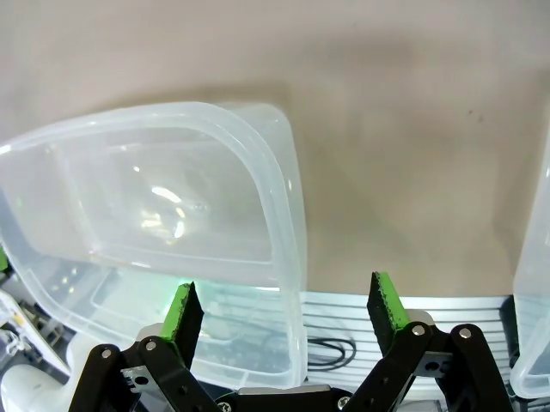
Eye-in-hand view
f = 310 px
### So is pixel (239, 225) further from the camera than 0.41 m, would you say?
nope

### Measure pixel (241, 78) to pixel (239, 225), straight line.
0.118 m

### Let me check the distance from pixel (392, 57) to pixel (354, 259).
0.152 m

### Pixel (241, 78) or pixel (190, 194): which one is farther away from the camera?
pixel (190, 194)

### Not the pixel distance, the real one: how far is pixel (88, 204) from pixel (499, 97)?
0.387 m

### is pixel (499, 97) more distant from the lens than pixel (88, 204)
nope

### camera to pixel (392, 57) longer than camera to pixel (354, 259)?
nope

